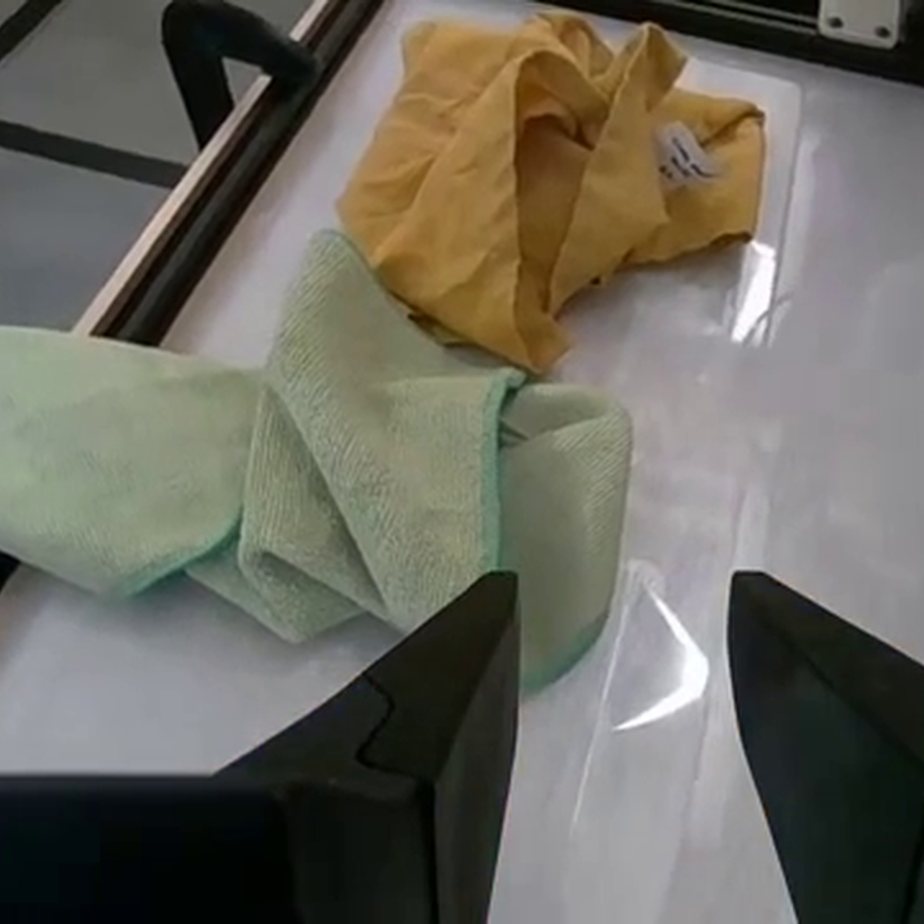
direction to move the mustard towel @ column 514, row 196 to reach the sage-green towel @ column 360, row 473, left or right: left
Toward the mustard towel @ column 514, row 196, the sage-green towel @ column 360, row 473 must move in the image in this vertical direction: up.
